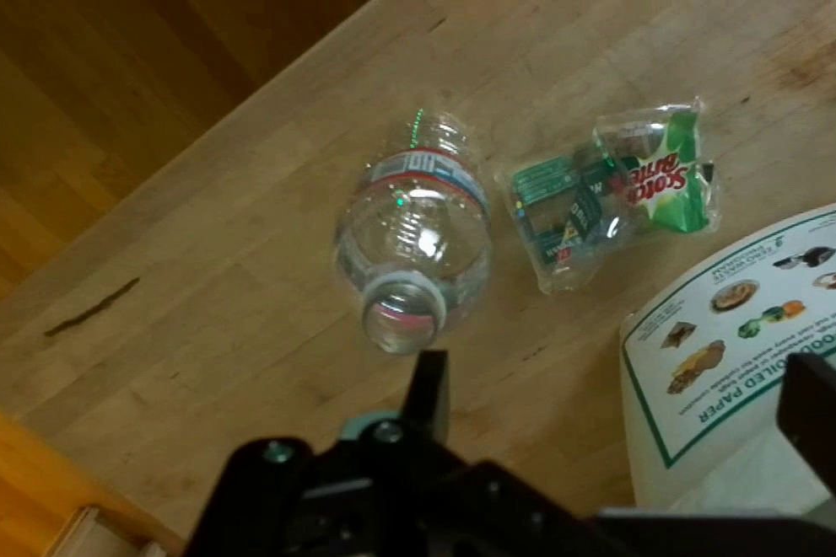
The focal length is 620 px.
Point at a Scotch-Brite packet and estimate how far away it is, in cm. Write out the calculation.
Pixel: (649, 136)
Opposite edges: (646, 108), (670, 229)
Span in the image = sqrt((670 - 646)^2 + (229 - 108)^2) = 123 px
Actual span ≈ 7.0 cm
Distance from the camera = focal length * actual span / span in the image = 620 * 7.0 / 123 = 35.3 cm
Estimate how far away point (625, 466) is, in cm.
49.8
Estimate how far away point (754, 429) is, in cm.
26.9
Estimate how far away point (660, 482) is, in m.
0.30
